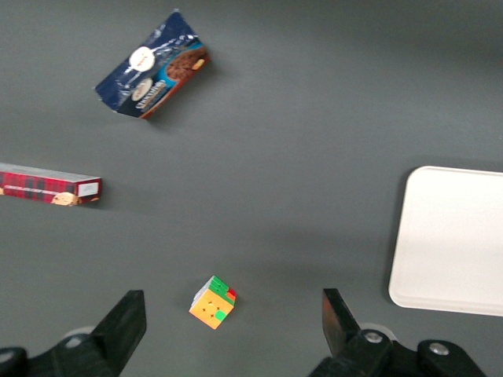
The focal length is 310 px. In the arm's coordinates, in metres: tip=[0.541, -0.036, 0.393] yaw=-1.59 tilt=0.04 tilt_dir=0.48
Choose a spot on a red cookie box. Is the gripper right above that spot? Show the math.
Red cookie box: pixel (49, 190)
Spot straight below the gripper: (249, 193)
Offset right in the image ≈ -0.309 m
Offset up in the image ≈ 0.018 m
Image right, in the arm's axes = (cos(yaw), sin(yaw)) = (cos(-1.59), sin(-1.59)) = (-0.019, -1.000)
Image up, in the arm's axes = (-sin(yaw), cos(yaw)) = (1.000, -0.019)
Move = offset right × image right + offset up × image up = -0.309 × (-0.019, -1.000) + 0.018 × (1.000, -0.019) = (0.024, 0.309) m
Goal = tip + move = (0.541, -0.036) + (0.024, 0.309) = (0.565, 0.273) m
Distance to move = √(0.024² + 0.309²) = 0.310 m
Lined up (within 0.02 m)? 0.310 ≥ 0.02, so no
